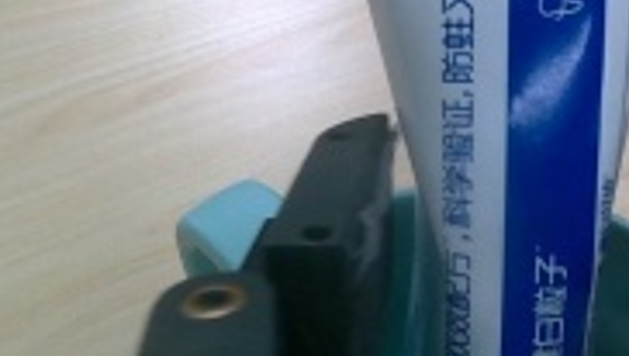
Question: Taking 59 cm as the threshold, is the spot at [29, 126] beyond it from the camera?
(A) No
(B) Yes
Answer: A

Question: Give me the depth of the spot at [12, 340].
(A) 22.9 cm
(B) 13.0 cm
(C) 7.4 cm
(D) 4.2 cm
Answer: A

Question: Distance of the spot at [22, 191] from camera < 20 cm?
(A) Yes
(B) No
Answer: B

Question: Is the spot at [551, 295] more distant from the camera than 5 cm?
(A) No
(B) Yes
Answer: B

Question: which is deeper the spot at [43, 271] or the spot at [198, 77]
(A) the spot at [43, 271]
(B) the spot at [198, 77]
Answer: B

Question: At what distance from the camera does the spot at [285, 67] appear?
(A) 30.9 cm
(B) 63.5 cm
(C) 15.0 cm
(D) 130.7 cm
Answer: A

